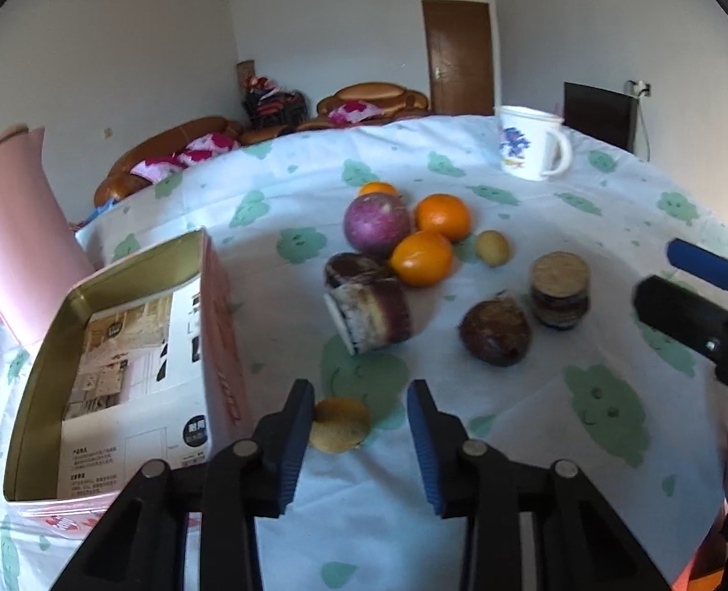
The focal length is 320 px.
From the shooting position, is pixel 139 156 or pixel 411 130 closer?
pixel 411 130

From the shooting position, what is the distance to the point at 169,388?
15.5 cm

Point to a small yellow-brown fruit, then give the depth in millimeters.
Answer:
(340, 425), 107 millimeters

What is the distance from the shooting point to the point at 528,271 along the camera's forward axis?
8.22 inches

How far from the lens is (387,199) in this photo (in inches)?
8.46

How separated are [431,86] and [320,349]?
4355mm

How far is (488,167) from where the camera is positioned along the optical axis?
40.7 cm

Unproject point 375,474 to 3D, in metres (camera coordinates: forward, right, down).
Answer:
(0.115, 0.005, 0.074)

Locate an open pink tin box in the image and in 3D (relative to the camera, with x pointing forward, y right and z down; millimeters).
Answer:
(112, 360), at (176, -190, 46)

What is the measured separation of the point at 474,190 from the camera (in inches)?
12.92

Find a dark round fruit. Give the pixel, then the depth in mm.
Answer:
[495,333], 143 mm

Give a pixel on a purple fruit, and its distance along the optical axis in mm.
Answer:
[377,222], 210 mm

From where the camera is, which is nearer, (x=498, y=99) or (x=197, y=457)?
(x=197, y=457)

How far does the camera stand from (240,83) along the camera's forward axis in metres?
3.42

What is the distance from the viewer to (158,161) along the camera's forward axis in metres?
1.89

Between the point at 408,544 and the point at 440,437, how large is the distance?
54 millimetres

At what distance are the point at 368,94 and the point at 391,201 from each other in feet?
12.47

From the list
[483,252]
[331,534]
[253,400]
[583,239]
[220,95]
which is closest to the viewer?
[331,534]

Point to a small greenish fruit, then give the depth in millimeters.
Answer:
(492,247), 209 millimeters

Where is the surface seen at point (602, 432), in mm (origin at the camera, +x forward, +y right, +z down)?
(109, 117, 65)

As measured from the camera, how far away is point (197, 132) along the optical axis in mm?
2553

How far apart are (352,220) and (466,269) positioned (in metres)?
0.09
